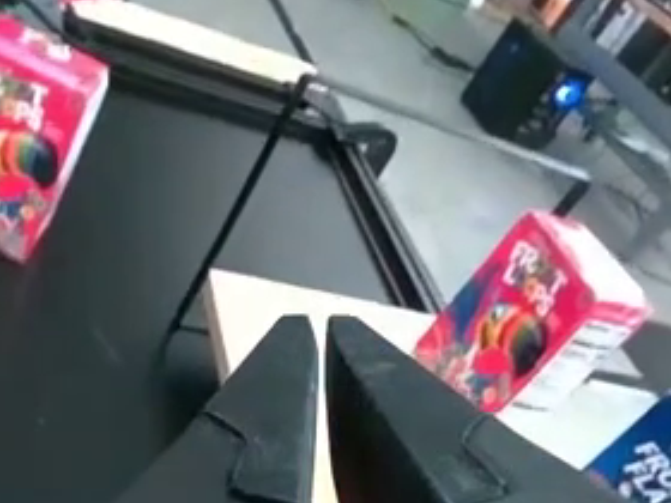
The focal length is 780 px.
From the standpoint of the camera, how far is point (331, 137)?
776mm

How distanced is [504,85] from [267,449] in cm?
382.7

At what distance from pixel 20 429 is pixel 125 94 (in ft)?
1.222

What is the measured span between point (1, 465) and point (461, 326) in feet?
0.852

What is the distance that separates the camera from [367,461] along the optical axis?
0.082 meters

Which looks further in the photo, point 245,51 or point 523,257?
point 245,51

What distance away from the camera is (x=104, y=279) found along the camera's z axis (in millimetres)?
477

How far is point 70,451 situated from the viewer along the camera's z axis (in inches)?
14.65

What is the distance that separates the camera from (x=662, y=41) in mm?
3723

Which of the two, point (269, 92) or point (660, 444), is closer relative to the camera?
point (660, 444)

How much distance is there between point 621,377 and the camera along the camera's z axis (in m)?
2.562

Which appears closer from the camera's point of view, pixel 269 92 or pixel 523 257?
pixel 523 257

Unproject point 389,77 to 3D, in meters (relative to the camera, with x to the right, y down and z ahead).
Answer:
(0.241, -0.805, 3.629)

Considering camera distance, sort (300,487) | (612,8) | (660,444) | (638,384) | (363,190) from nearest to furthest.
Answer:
1. (300,487)
2. (660,444)
3. (363,190)
4. (638,384)
5. (612,8)

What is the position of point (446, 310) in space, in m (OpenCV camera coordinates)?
(0.065, 0.035, 0.476)

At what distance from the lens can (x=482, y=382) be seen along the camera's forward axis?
1.453 ft

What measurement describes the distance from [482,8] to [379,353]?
5429 mm

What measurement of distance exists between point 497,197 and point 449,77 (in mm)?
1059

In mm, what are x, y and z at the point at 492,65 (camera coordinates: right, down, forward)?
(739, -888, 3784)

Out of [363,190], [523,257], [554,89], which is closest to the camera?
[523,257]

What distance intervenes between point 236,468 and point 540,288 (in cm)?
37.8

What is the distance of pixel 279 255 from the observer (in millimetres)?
592

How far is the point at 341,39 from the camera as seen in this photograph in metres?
3.738
